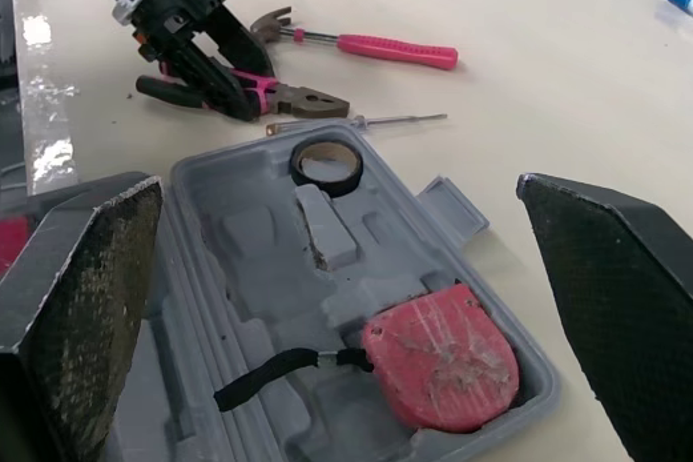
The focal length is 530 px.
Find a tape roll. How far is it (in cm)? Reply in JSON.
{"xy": [327, 164], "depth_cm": 32.6}
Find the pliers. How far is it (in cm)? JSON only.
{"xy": [272, 97], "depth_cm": 37.6}
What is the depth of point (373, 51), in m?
0.436
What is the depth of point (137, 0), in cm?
32.3
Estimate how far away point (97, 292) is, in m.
0.071
